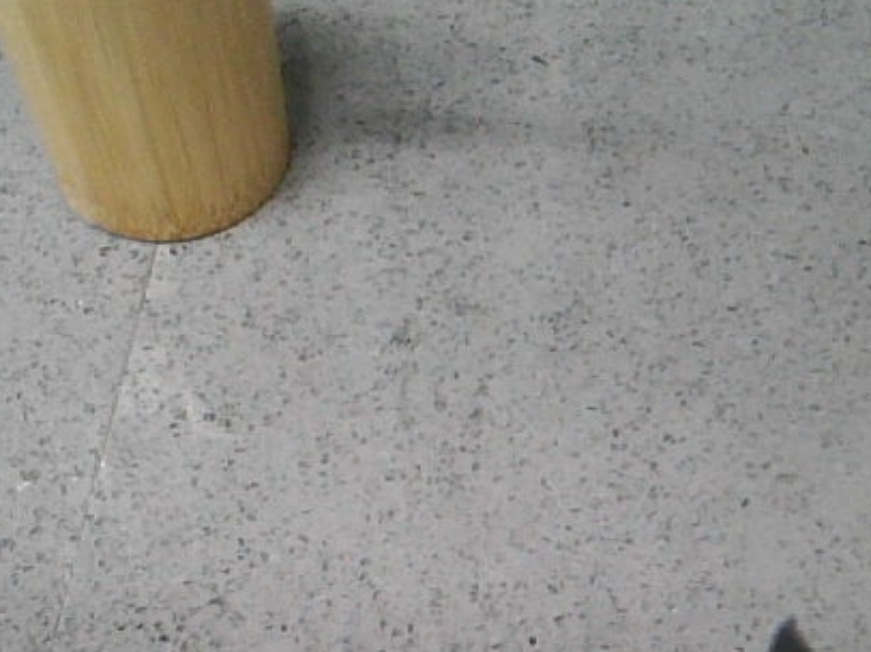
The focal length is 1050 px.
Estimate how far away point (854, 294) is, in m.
0.335
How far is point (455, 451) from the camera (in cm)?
30.9
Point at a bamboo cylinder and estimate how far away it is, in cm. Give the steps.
Location: (146, 71)
Endpoints: (28, 107), (284, 107)
Size in pixels = 284 − 28 = 256 px
Real size ≈ 7.6 cm
Distance = focal length × real size ÷ size in pixels = 1050 × 7.6 ÷ 256 = 31.2 cm
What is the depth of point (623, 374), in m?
0.321
